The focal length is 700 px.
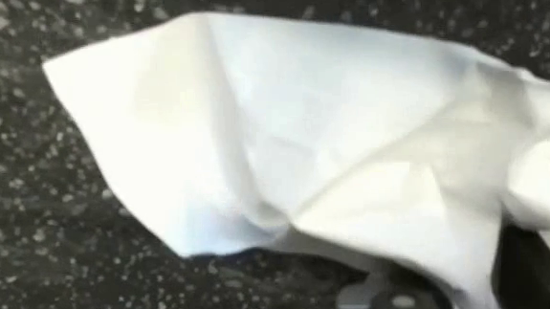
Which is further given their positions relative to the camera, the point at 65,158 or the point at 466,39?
the point at 65,158

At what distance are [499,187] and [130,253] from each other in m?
0.10

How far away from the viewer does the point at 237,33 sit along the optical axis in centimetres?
15.2

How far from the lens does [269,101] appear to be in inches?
6.07

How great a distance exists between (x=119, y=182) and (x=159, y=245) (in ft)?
0.08

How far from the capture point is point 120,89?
161 mm

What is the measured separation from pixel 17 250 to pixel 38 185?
2.4 centimetres

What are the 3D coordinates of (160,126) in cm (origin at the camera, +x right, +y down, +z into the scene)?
(-2.6, -0.6, 16.2)

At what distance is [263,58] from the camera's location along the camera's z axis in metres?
0.15

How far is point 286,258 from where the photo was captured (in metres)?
0.18

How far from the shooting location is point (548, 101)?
15.2cm

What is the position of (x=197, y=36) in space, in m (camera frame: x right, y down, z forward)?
(-0.016, -0.025, 0.153)

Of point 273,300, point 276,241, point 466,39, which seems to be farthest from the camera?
point 273,300

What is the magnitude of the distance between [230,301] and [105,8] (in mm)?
87

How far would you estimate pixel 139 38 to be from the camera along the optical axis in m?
0.16

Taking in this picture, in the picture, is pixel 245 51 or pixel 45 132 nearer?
pixel 245 51

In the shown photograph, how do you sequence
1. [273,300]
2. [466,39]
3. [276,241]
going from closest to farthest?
1. [466,39]
2. [276,241]
3. [273,300]

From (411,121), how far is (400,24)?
0.02 meters

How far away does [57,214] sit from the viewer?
18.5 centimetres

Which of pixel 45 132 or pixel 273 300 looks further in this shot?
pixel 273 300

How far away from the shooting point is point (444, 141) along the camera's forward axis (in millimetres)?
152

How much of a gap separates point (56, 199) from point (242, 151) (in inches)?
2.17

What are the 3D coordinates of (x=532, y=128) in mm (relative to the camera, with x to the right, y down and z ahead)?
(57, -6, 152)
